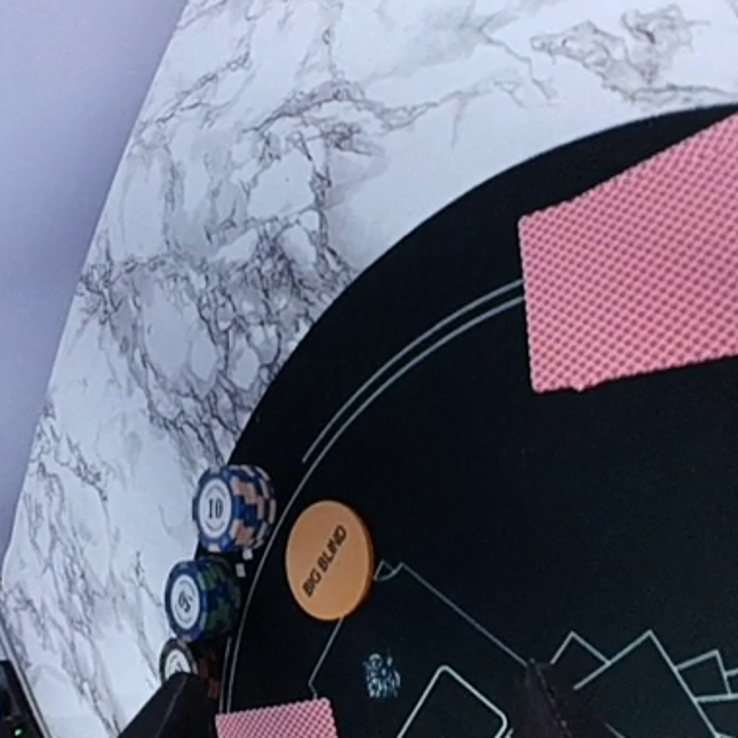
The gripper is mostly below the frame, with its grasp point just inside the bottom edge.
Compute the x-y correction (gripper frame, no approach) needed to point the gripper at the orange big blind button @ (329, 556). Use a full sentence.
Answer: The alignment correction needed for the orange big blind button @ (329, 556) in the gripper's own frame is 1.1 cm to the left and 9.6 cm down.
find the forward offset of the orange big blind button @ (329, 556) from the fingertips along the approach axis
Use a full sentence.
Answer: The orange big blind button @ (329, 556) lies ahead of the gripper tips, along the gripper axis, by 14.1 cm.
